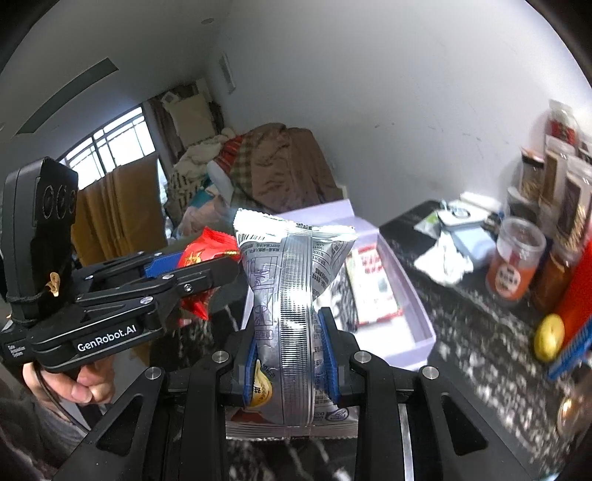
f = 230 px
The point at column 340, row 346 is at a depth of 8 cm.
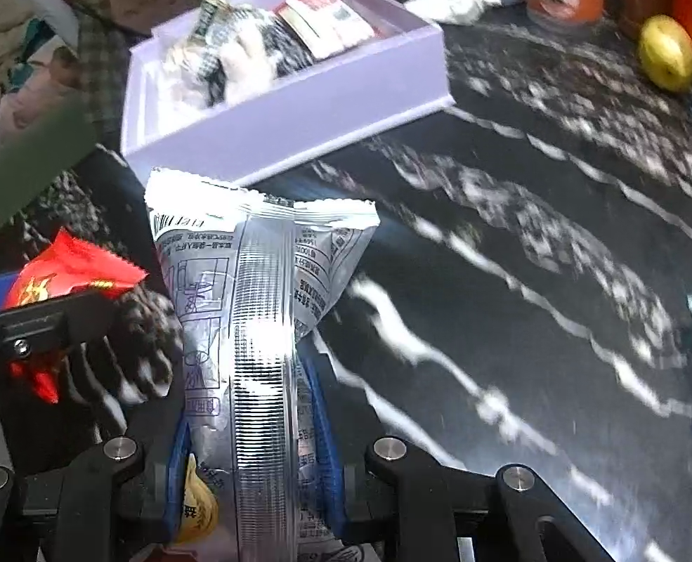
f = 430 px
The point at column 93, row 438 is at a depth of 19 cm.
